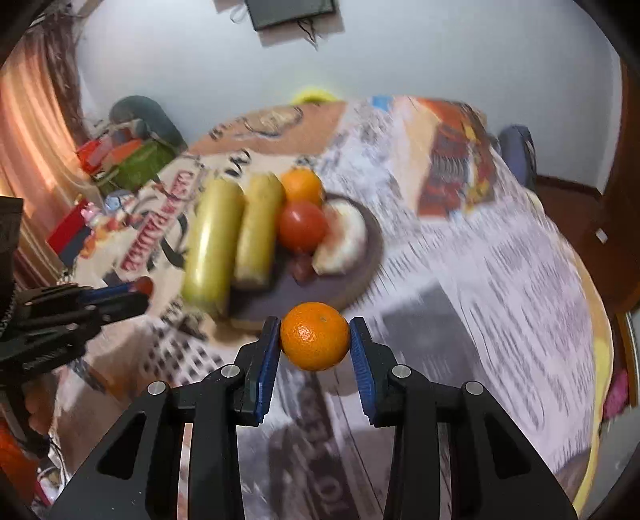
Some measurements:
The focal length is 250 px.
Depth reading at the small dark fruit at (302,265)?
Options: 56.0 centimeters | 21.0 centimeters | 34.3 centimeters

21.0 centimeters

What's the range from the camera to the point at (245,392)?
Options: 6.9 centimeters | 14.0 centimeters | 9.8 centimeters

6.9 centimeters

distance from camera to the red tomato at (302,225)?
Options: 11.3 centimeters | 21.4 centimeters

21.4 centimeters

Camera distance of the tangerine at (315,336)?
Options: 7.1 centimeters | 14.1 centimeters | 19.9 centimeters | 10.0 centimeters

10.0 centimeters

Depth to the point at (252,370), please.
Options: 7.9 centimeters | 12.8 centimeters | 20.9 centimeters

7.9 centimeters

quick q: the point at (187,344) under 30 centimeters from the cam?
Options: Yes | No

Yes

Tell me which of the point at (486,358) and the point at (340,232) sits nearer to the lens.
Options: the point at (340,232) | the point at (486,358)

the point at (486,358)

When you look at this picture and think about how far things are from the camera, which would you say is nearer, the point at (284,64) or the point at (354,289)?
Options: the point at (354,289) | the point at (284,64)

the point at (354,289)

